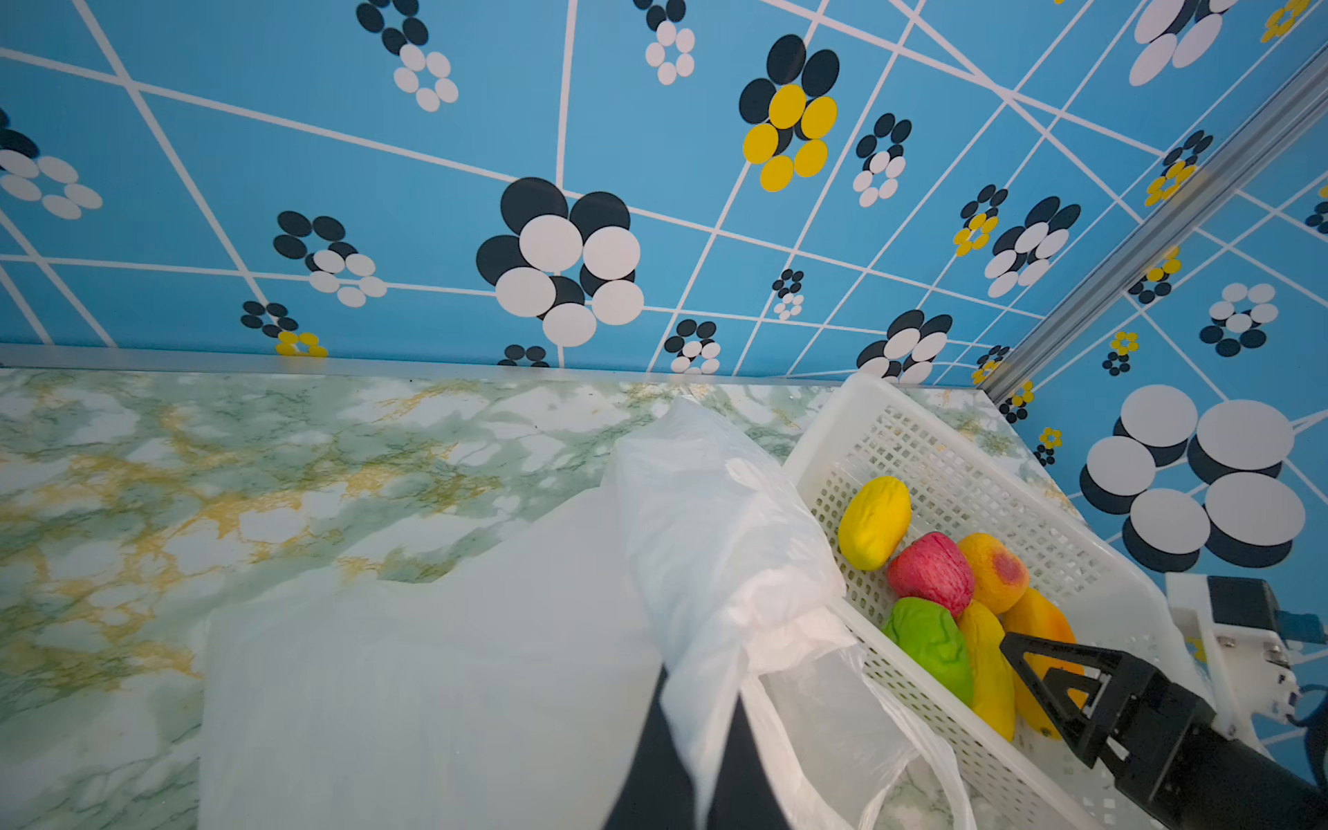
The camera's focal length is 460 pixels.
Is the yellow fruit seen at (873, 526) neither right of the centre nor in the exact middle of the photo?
no
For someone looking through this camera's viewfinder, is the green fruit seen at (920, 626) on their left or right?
right
